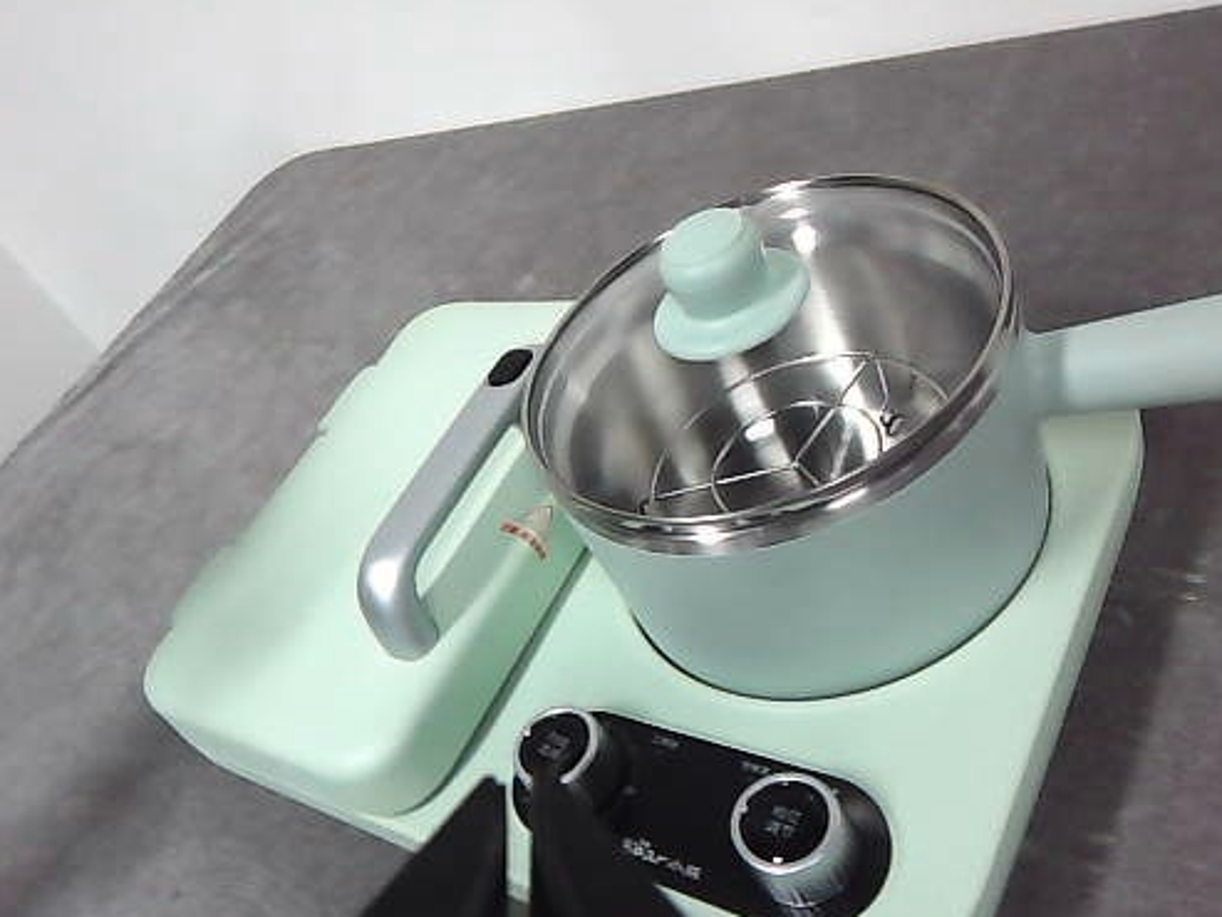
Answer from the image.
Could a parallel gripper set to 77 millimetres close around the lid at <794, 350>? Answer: No
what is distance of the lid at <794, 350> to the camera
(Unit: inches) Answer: 14.0 inches
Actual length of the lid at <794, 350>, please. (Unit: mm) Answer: 153 millimetres
